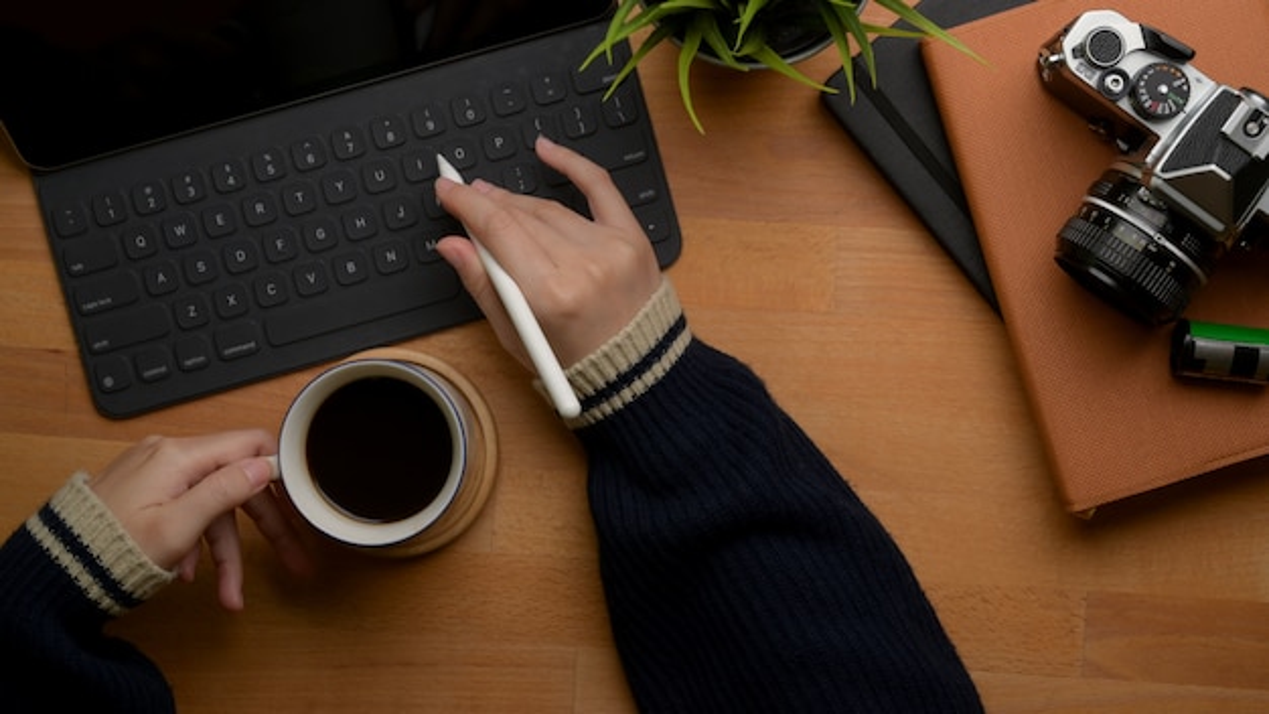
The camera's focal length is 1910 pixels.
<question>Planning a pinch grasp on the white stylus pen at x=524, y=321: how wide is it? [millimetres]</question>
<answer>8 millimeters.</answer>
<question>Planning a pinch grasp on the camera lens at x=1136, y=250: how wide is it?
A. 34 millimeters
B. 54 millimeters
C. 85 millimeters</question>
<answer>B. 54 millimeters</answer>
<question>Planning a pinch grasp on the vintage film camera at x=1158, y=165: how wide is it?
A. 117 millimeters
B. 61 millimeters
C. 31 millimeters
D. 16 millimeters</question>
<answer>A. 117 millimeters</answer>
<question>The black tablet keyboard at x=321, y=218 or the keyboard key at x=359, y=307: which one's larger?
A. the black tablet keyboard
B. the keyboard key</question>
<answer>A. the black tablet keyboard</answer>
